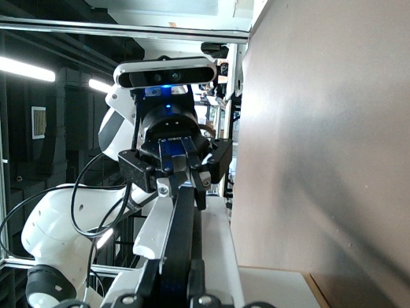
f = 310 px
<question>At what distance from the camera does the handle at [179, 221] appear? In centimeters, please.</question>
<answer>18.4 centimeters</answer>
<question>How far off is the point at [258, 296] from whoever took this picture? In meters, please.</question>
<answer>0.322 meters</answer>
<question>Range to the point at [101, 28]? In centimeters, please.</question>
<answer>131.0 centimeters</answer>
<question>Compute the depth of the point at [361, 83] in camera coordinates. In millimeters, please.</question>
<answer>304 millimeters</answer>
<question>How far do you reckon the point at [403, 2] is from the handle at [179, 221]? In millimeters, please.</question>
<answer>244 millimeters</answer>
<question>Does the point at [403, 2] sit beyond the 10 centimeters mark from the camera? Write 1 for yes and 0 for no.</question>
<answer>1</answer>
